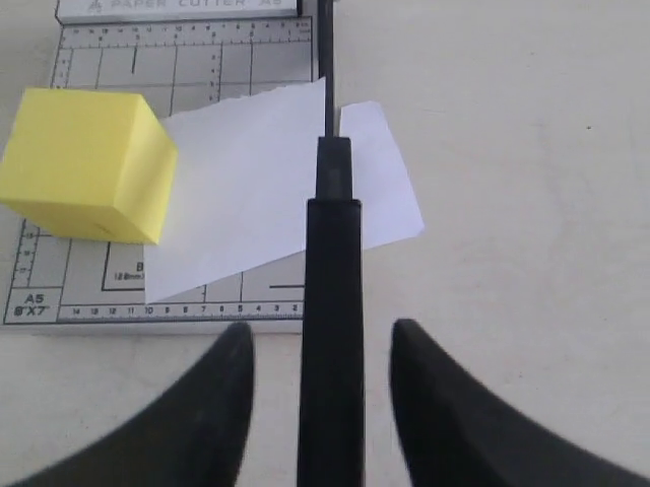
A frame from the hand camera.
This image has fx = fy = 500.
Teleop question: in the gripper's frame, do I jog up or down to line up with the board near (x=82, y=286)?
Down
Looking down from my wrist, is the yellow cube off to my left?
Yes
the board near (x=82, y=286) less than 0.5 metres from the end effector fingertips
Yes
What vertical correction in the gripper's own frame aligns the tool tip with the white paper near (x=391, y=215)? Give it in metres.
Down 0.036 metres
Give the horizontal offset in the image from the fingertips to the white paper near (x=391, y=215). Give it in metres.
Right 0.049 metres
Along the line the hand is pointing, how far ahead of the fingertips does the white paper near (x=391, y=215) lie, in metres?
0.206 metres
